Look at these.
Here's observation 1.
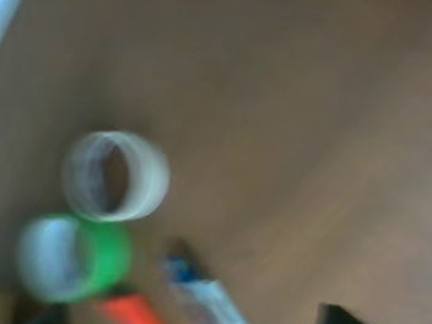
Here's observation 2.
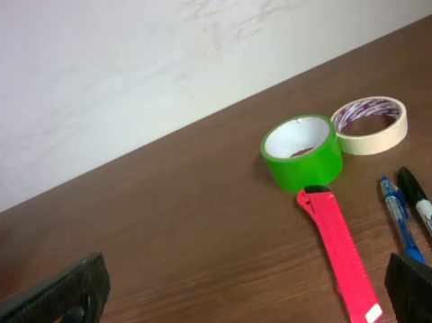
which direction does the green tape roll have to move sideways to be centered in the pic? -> left
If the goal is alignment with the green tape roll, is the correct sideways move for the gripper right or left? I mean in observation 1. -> left
